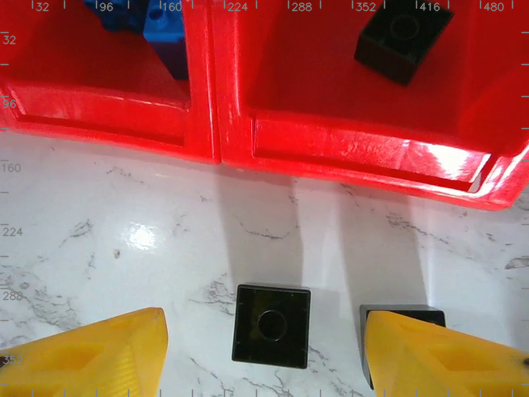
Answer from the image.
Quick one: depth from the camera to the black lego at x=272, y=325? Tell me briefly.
Depth: 0.139m.
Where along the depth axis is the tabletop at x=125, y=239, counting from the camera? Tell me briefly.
Approximately 0.178m.
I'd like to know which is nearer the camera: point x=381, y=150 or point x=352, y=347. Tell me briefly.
point x=381, y=150
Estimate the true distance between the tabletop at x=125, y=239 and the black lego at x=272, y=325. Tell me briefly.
Straight line: 0.095m.
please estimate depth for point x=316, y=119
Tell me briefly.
Estimated at 0.128m.
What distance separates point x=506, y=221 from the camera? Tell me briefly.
Somewhere near 0.154m.
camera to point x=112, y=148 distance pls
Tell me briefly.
About 0.190m.
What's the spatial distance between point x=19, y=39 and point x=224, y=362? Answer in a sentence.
It's about 0.188m.
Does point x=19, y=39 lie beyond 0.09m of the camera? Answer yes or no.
Yes.
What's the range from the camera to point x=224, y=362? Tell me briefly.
Approximately 0.159m.
